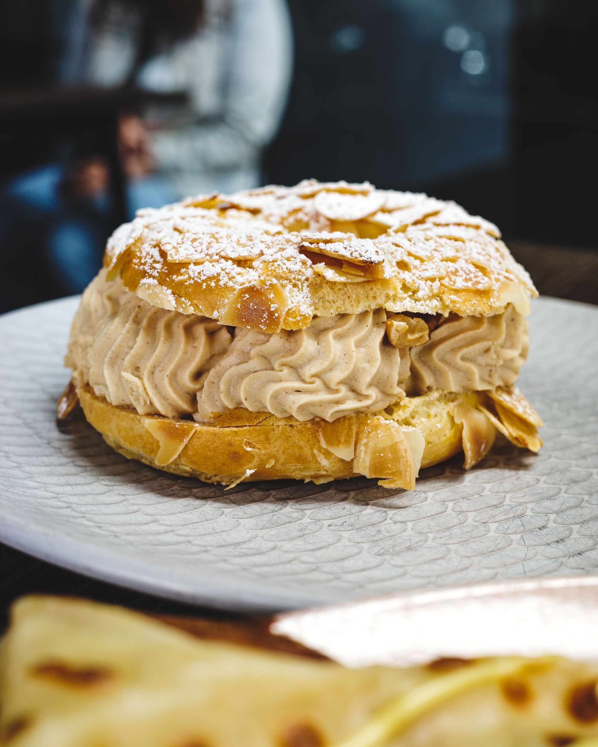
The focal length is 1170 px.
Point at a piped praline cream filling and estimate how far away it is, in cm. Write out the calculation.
Pixel: (278, 360)
Edge pixels: (69, 356), (521, 364)
Size in the image = √((521 - 69)² + (364 - 356)²) = 452 px
Real size ≈ 9.8 cm
Depth = focal length × real size / size in the image = 1170 × 9.8 / 452 = 25.4 cm
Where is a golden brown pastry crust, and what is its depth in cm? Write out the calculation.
Pixel: (317, 258)
Edge pixels: (108, 252), (526, 272)
Size in the image = √((526 - 108)² + (272 - 252)²) = 418 px
Real size ≈ 9.0 cm
Depth = focal length × real size / size in the image = 1170 × 9.0 / 418 = 25.2 cm
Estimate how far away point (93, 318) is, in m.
0.274
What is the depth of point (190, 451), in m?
0.247
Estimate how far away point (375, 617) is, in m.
0.172
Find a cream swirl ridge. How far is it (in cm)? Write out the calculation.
Pixel: (309, 370)
Edge pixels: (204, 385), (407, 356)
Size in the image = √((407 - 204)² + (385 - 356)²) = 205 px
Real size ≈ 4.3 cm
Depth = focal length × real size / size in the image = 1170 × 4.3 / 205 = 24.5 cm
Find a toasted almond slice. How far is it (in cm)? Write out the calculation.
Pixel: (342, 248)
Edge pixels: (301, 240), (383, 255)
Size in the image = √((383 - 301)² + (255 - 240)²) = 83 px
Real size ≈ 1.7 cm
Depth = focal length × real size / size in the image = 1170 × 1.7 / 83 = 24.0 cm
